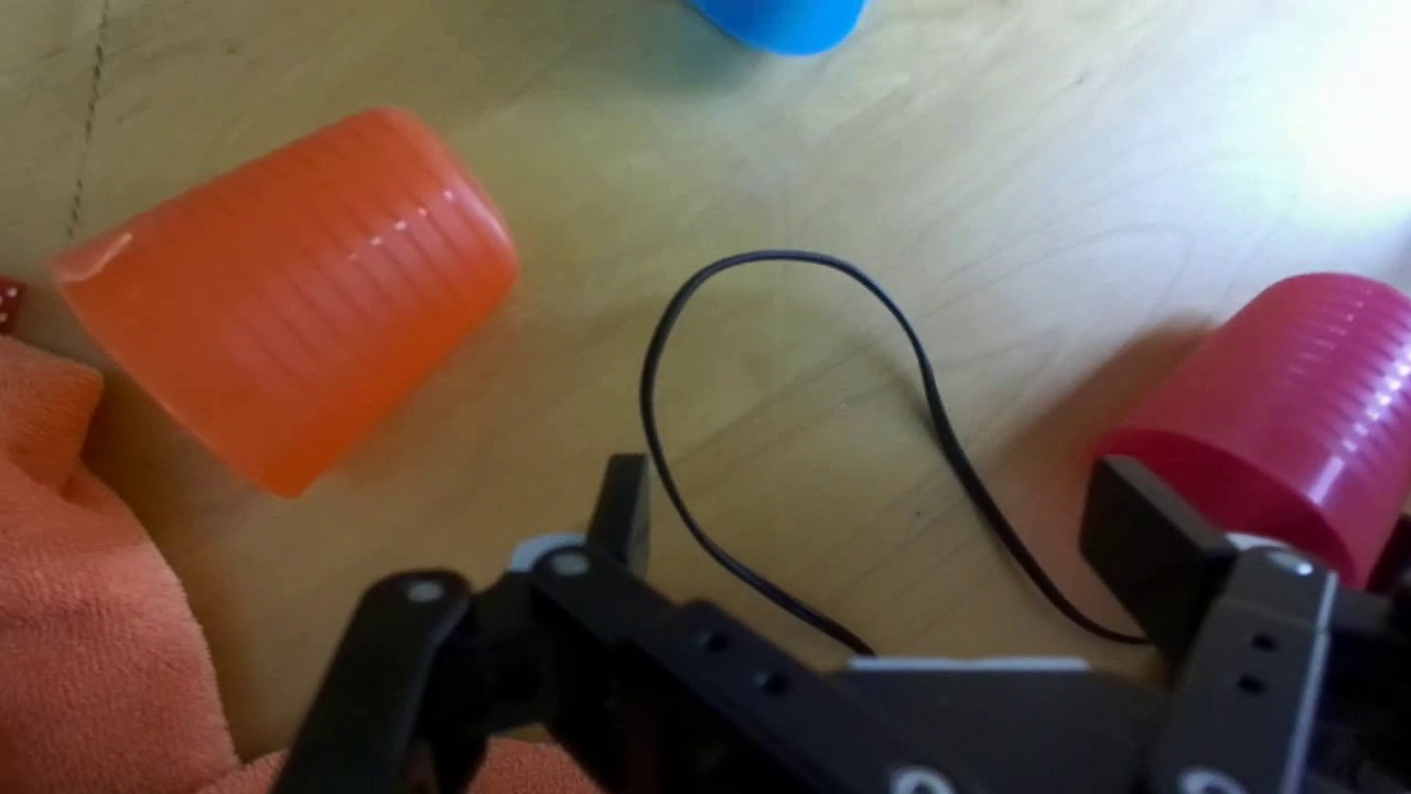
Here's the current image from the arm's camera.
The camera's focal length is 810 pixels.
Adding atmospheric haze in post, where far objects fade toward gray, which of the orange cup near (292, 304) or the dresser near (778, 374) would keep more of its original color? the orange cup
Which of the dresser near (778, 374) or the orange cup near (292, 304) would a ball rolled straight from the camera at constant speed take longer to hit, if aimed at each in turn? the dresser
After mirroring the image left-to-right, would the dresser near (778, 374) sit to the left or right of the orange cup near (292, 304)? left
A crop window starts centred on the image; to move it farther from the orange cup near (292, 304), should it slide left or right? right
